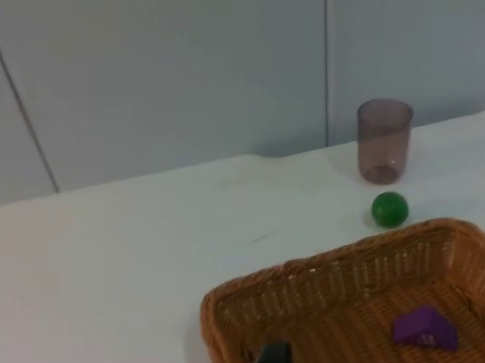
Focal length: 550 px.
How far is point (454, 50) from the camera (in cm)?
83.2
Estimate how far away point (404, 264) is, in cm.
58.3
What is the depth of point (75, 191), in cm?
78.9
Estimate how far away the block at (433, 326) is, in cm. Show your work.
Physical size ≈ 6.0 cm
Edge pixels: (394, 321), (457, 330)
Apparent size = √((457 − 394)² + (330 − 321)²) = 64 px
Distance = focal length × physical size / apparent size = 550 × 6.0 / 64 = 51.6 cm
